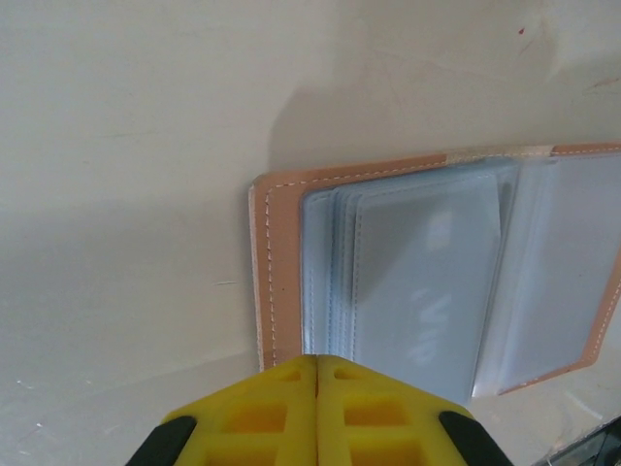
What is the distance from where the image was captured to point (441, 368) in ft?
0.417

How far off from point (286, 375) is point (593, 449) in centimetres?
31.5

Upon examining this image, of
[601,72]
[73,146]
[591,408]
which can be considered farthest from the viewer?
[591,408]

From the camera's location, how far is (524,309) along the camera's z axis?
0.457 ft

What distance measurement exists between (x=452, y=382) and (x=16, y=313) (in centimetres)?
12.9

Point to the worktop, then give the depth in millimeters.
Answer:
(126, 194), 78 millimeters

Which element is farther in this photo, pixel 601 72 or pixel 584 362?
pixel 584 362

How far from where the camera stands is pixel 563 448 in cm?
24.7

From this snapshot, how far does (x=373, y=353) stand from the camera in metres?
0.110

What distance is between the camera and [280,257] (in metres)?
0.092

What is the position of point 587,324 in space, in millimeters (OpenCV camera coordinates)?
(119, 40, 162)

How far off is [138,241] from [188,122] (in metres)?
0.028

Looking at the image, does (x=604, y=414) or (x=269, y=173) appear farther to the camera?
(x=604, y=414)

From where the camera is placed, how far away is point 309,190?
0.293 ft

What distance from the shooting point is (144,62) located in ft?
0.234

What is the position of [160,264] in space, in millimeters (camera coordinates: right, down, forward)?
(-34, 7, 86)

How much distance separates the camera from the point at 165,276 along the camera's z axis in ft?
0.288

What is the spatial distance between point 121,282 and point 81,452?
48 millimetres
